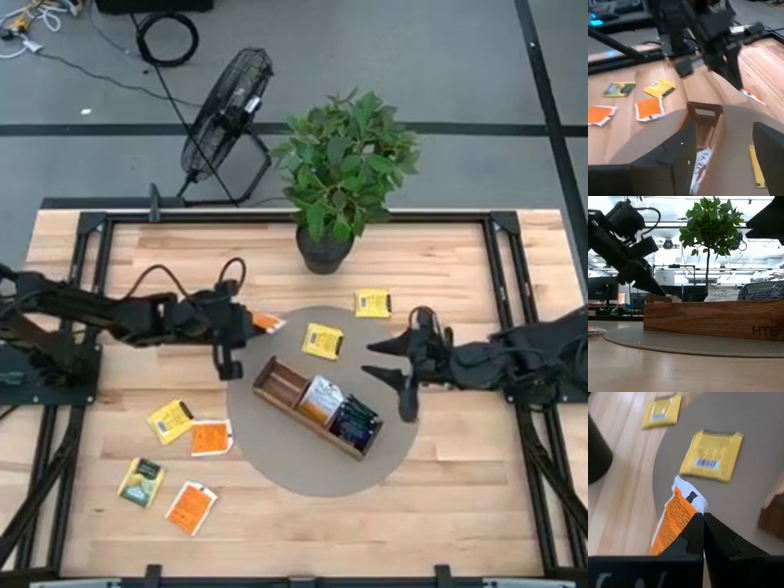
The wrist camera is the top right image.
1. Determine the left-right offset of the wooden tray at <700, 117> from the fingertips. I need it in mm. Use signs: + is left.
+30
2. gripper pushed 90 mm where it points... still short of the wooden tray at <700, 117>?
Yep
